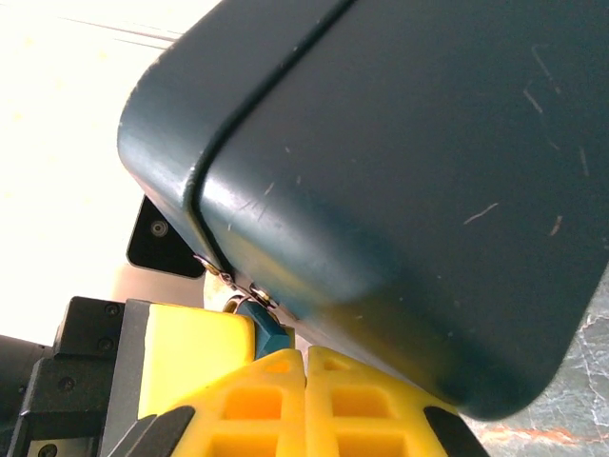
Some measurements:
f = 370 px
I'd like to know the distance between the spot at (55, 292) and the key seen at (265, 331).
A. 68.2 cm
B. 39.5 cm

A.

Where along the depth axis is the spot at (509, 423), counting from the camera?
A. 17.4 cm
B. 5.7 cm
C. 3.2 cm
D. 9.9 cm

A.

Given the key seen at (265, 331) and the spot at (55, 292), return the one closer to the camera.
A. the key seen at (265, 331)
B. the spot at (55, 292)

A.

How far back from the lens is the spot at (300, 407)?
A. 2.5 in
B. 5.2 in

A.

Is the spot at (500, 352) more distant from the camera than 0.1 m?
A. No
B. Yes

A.

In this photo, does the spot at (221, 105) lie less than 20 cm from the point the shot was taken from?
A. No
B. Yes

B.

